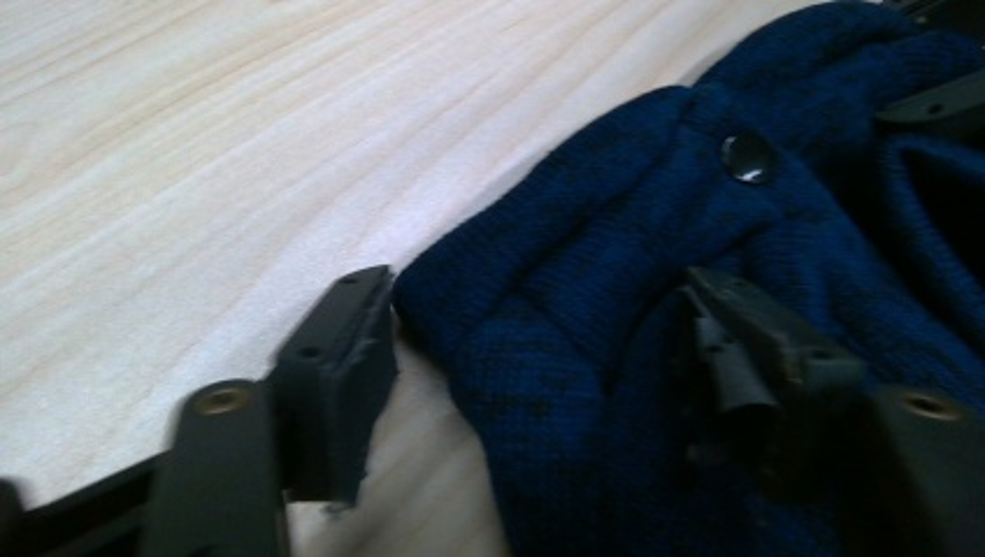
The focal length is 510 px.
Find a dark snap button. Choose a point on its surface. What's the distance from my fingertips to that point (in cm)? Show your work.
Where the fingertips would meet: at (535, 312), depth ≈ 11.4 cm
Dark snap button: at (746, 156), depth ≈ 10.0 cm
Ahead = object depth - fingertip depth = 10.0 - 11.4 = -1.4 cm
Right of the fingertips ≈ 4.1 cm
Down from the fingertips ≈ -3.2 cm
Straight-line distance = √(ahead² + right² + down²) = √((-1.4)² + 4.1² + (-3.2)²) = 5.4 cm
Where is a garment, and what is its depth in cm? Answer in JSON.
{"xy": [605, 288], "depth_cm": 8.7}
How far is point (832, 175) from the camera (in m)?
0.109
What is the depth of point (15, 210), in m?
0.110
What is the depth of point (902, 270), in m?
0.098
